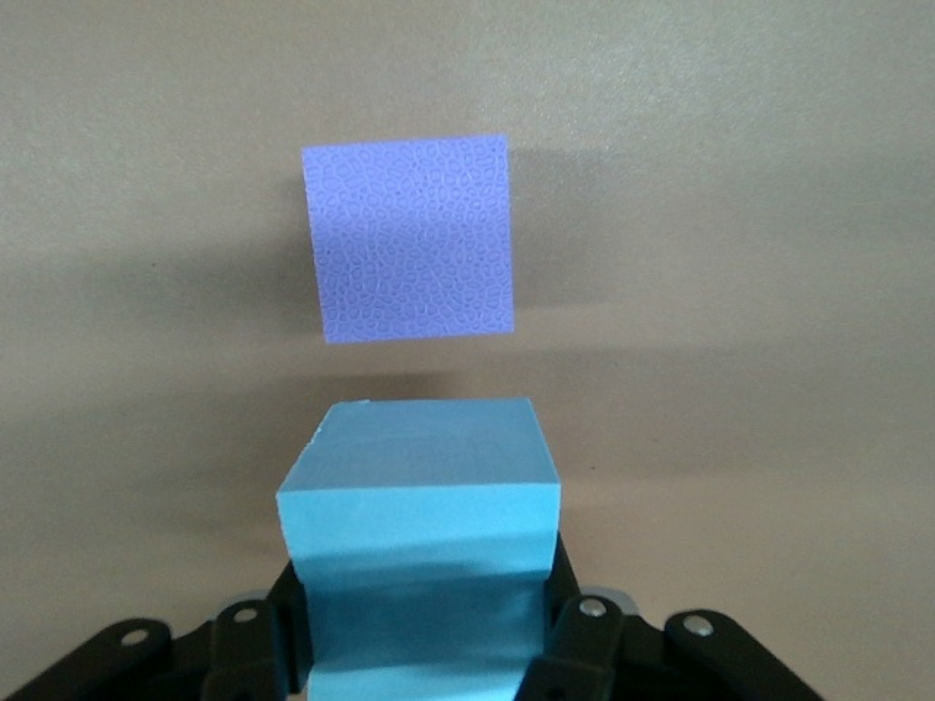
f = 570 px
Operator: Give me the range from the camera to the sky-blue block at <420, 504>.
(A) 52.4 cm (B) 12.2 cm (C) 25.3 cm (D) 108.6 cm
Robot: B
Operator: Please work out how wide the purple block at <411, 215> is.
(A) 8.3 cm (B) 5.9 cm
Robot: B
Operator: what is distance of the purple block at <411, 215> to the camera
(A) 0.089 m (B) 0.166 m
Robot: B
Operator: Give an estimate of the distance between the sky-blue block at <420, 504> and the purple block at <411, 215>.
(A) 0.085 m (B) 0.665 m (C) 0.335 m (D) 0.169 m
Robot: A
